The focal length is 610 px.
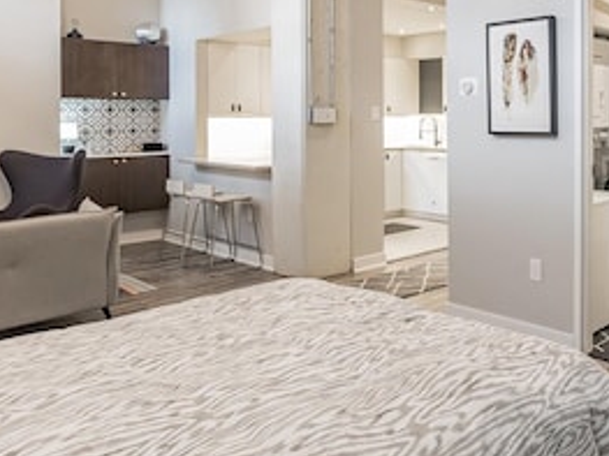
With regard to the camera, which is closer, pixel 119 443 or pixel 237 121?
pixel 119 443

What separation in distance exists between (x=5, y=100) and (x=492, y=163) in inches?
172

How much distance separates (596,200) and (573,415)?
232cm

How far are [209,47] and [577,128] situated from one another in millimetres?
4783

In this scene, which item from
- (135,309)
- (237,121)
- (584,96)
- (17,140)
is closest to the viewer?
(584,96)

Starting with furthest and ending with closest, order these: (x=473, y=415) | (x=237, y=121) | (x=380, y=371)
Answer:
(x=237, y=121) → (x=380, y=371) → (x=473, y=415)

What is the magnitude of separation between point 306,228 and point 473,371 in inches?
149

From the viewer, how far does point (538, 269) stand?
139 inches

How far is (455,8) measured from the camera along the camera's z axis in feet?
12.5

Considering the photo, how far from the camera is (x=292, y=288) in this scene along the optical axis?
2.58 m

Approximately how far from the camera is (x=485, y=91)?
3.69 m

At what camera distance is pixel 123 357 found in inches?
79.3

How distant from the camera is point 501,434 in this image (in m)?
1.37

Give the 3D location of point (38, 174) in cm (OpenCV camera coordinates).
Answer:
(-207, -49, 583)

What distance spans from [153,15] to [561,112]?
5592 millimetres

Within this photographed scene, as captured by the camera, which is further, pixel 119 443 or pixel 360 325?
pixel 360 325

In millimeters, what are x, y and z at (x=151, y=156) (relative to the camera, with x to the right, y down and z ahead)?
(-1550, -828, 7349)

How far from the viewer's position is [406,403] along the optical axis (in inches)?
59.0

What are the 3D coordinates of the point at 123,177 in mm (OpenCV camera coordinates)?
(-1777, -589, 7218)

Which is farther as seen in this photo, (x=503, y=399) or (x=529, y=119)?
(x=529, y=119)

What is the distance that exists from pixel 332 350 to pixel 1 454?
0.76 meters

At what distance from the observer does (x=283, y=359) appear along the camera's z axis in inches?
73.2

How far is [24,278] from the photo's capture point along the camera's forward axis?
13.0ft
